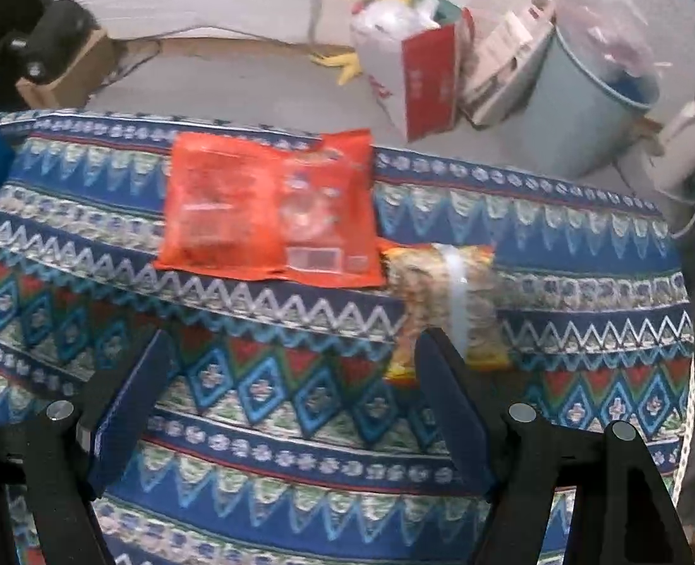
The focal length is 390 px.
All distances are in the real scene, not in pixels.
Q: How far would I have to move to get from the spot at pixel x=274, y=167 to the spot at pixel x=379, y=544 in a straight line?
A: 24.2 centimeters.
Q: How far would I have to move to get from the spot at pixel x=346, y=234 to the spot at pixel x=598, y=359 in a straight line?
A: 20.4 centimeters.
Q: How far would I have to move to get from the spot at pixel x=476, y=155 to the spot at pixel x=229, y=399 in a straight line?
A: 67.2 centimeters.
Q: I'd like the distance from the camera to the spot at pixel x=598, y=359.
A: 23.7 centimeters.
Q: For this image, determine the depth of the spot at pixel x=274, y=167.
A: 21.6 centimeters.
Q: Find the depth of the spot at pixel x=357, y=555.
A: 20.1 centimeters.
